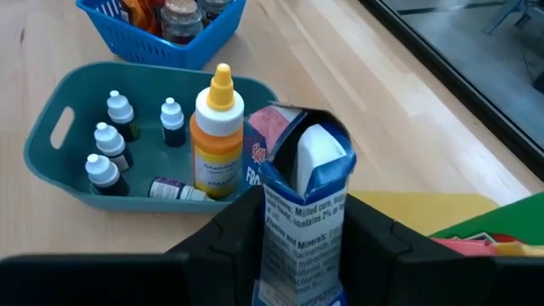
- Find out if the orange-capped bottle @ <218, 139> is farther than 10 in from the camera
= no
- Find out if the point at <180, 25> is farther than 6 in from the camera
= yes
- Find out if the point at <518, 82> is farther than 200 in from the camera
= no
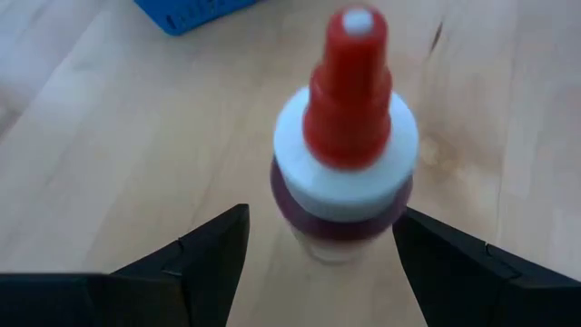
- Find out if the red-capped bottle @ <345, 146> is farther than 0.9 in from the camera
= yes
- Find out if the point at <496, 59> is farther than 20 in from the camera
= no
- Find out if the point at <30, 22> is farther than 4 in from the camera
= yes
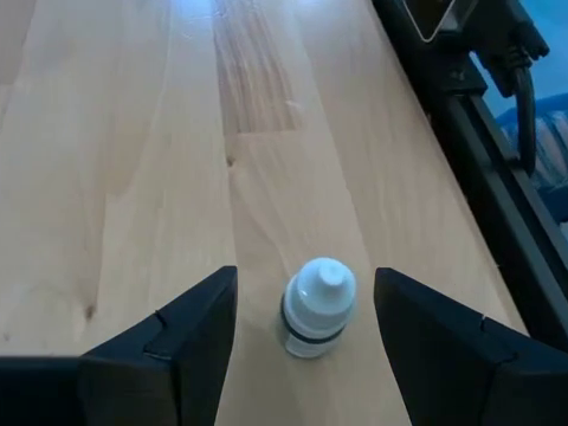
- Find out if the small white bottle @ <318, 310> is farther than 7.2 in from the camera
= no
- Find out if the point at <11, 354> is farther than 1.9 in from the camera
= yes
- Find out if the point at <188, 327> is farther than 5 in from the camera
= no
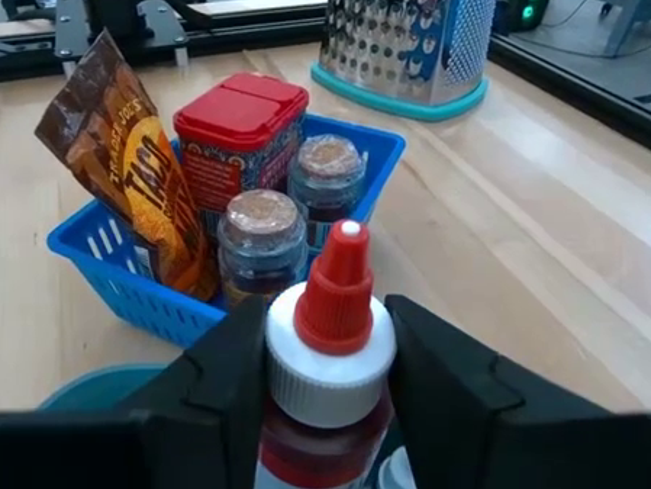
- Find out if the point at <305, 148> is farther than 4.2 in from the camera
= yes
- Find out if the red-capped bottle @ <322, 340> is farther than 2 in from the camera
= yes
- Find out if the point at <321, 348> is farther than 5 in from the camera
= no
